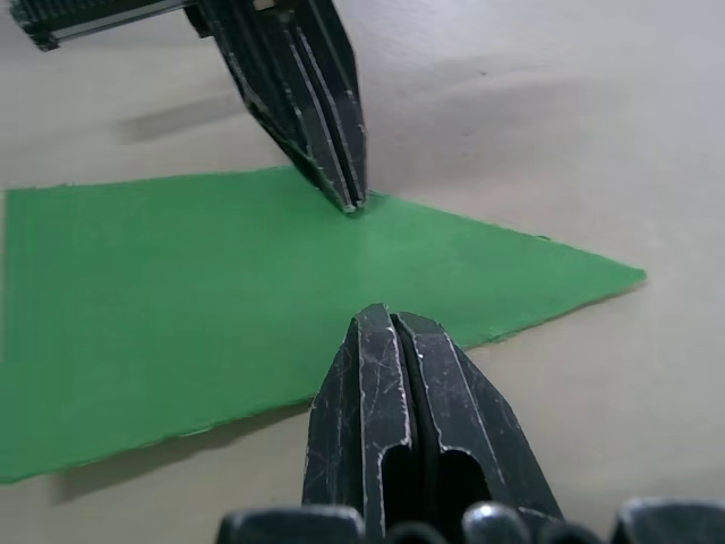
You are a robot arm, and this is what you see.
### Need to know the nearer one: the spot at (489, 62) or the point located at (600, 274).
The point located at (600, 274).

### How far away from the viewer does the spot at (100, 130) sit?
0.146 metres.

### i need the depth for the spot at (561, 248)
0.116 metres.

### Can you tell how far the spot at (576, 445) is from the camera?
0.089 metres.

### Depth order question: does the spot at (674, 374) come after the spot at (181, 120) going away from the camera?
Nope.

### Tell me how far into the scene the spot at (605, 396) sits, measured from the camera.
0.095 metres.

